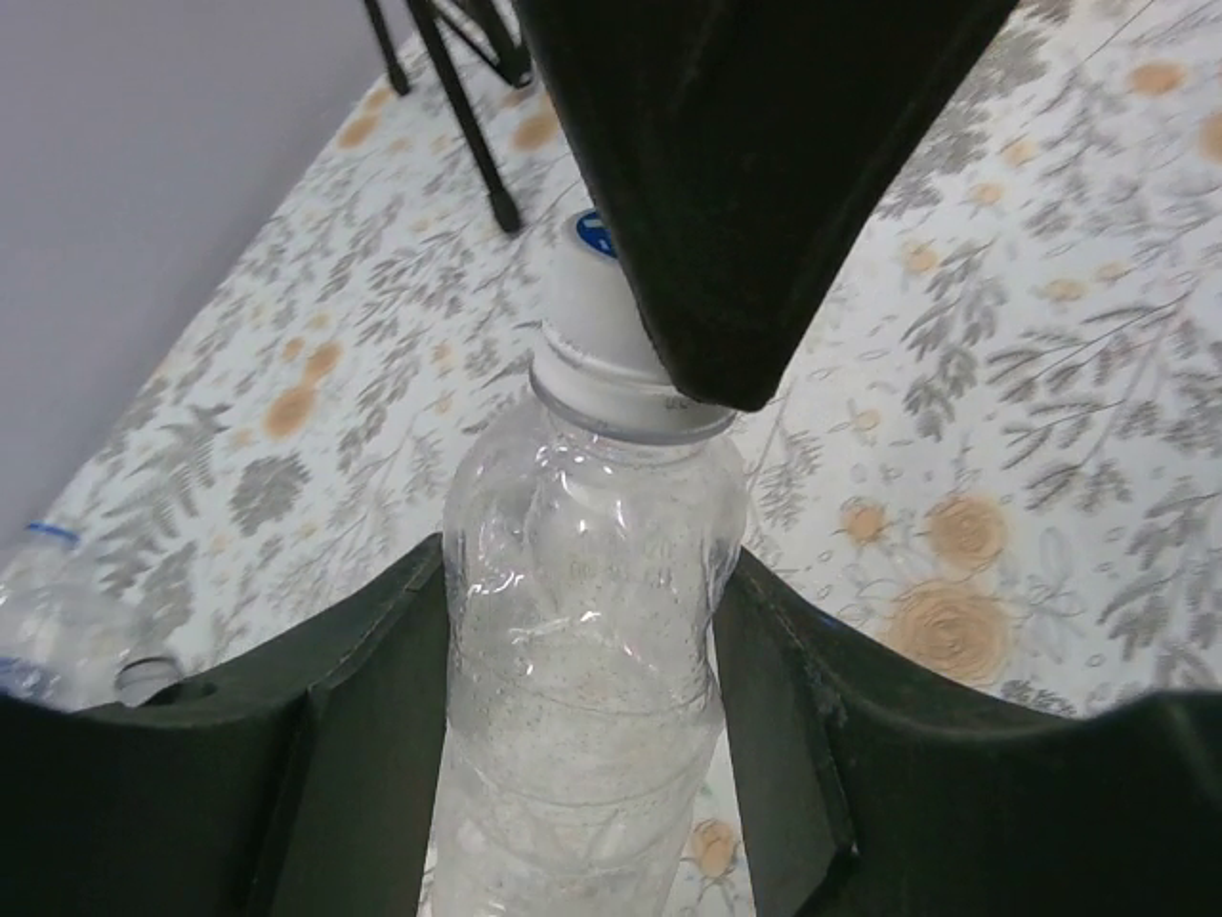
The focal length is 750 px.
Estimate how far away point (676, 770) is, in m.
0.13
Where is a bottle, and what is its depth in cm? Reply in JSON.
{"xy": [596, 507], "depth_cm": 11.3}
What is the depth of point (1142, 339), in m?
0.30
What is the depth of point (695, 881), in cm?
27.1
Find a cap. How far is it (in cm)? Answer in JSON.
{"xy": [596, 367], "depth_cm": 10.5}
